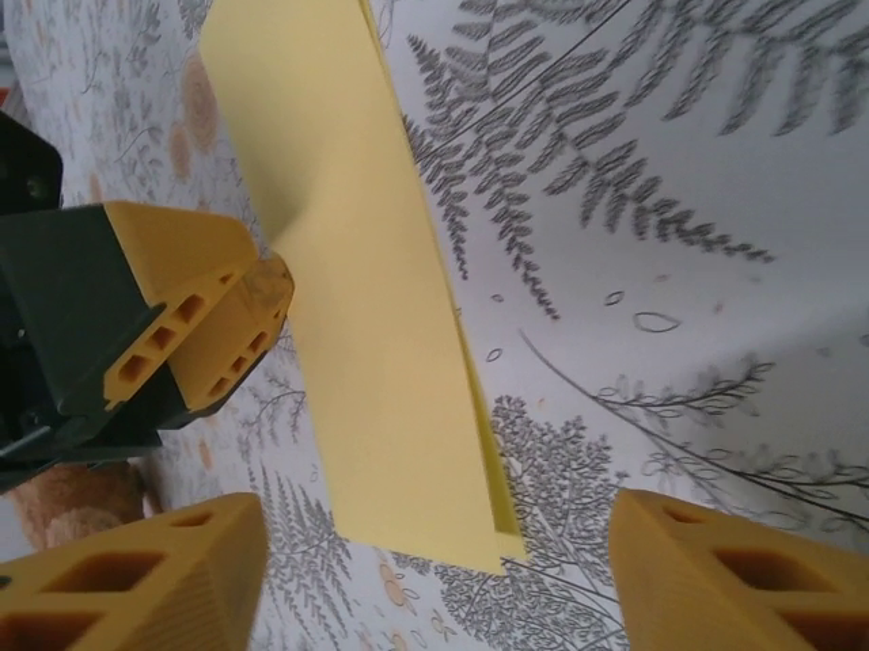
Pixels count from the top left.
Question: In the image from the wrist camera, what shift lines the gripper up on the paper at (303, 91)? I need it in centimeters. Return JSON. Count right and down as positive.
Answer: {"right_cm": -4.3, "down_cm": -6.3}

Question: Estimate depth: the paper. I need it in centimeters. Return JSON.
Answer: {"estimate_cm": 17.2}

